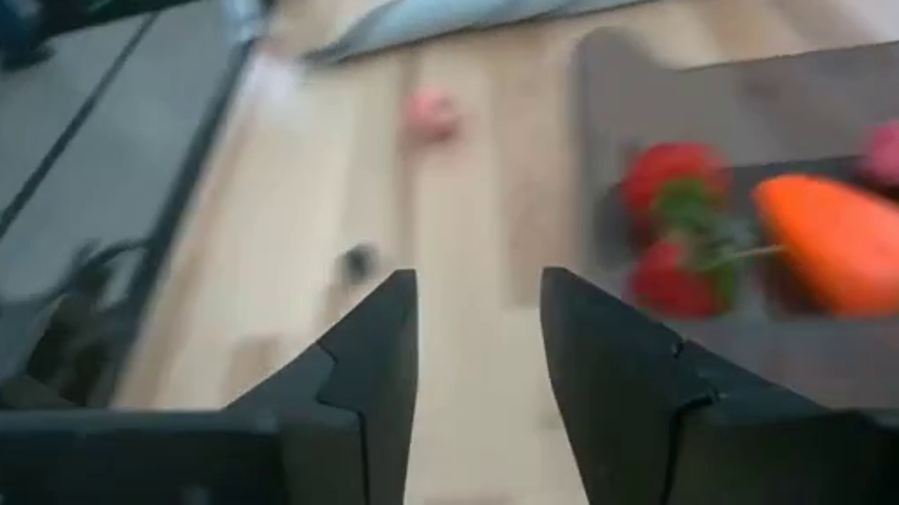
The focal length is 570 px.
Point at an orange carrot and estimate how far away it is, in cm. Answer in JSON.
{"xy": [875, 257], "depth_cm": 18.3}
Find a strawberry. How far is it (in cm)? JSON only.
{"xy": [676, 180], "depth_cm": 22.5}
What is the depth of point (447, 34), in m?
0.410
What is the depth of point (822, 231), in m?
0.195
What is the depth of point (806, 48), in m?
0.312
